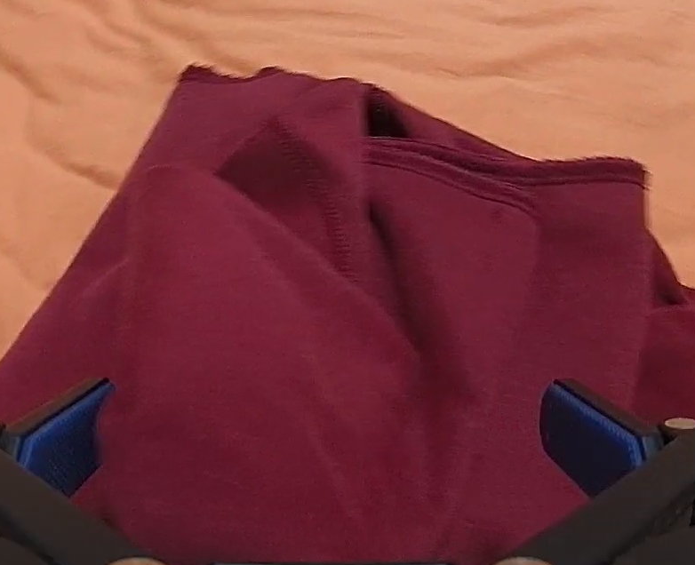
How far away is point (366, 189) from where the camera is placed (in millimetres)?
257

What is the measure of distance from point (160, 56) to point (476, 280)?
0.24 meters

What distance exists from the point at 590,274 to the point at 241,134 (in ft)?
0.51

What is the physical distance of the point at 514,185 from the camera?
27.0 cm

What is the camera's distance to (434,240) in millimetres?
252

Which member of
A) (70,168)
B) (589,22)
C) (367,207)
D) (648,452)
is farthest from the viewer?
(589,22)

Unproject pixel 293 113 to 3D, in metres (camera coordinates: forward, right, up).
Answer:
(0.271, -0.023, 0.071)

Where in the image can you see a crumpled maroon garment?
[324, 321]

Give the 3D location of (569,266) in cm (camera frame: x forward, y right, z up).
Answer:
(25.5, 8.9, 0.6)

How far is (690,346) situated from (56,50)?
395 mm

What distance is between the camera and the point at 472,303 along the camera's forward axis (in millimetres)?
240

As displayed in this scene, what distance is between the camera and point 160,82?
360mm

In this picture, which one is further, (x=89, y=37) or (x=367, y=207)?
(x=89, y=37)

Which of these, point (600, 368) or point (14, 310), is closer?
point (600, 368)

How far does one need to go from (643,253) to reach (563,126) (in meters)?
0.10

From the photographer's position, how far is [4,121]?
0.34m

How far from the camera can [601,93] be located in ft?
1.13

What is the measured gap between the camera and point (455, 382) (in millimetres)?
223
